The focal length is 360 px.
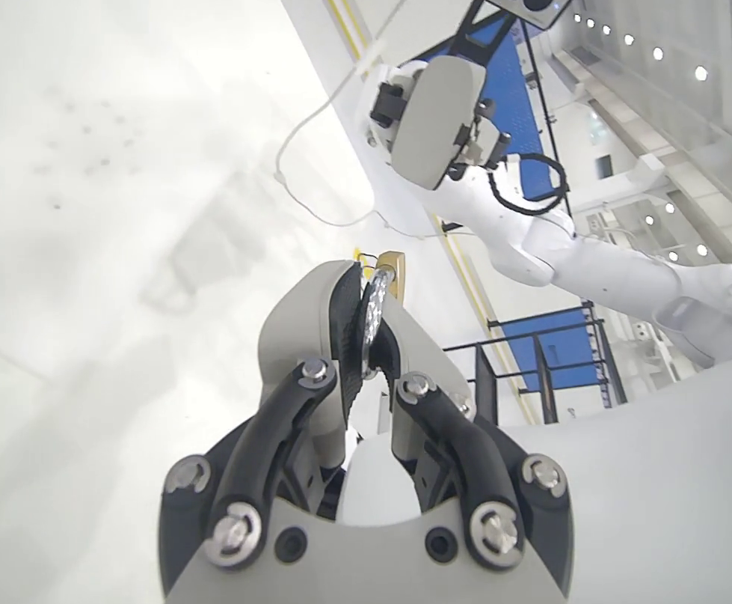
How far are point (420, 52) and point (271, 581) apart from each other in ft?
10.804

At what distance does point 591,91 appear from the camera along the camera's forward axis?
630.4 centimetres

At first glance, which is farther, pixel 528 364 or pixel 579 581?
pixel 528 364

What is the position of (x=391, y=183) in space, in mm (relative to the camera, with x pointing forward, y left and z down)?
(2799, -201, -928)

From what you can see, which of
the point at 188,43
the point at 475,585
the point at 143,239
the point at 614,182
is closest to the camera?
the point at 475,585

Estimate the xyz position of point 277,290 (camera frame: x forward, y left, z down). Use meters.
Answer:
(0.417, 0.102, -0.014)

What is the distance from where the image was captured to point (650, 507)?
31.7 centimetres

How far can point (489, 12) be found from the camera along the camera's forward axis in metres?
2.358

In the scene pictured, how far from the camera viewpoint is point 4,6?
8.32 inches

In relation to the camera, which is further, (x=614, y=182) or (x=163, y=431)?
(x=614, y=182)

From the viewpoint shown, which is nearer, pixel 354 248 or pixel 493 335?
pixel 354 248

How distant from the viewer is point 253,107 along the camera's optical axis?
435 millimetres

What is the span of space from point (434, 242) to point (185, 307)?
3.296 metres

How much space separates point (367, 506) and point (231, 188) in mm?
431

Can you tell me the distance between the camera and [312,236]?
504 mm

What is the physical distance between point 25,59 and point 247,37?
0.971ft

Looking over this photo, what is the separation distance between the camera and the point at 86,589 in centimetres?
20.5

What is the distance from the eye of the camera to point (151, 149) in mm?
299

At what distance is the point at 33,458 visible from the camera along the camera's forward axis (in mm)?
196

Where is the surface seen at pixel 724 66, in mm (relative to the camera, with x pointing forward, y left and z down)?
(5065, -5775, -3788)

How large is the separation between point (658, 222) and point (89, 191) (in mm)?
7817

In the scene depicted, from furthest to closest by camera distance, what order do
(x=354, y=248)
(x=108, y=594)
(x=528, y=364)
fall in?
(x=528, y=364)
(x=354, y=248)
(x=108, y=594)

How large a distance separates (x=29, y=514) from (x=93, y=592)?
0.066m
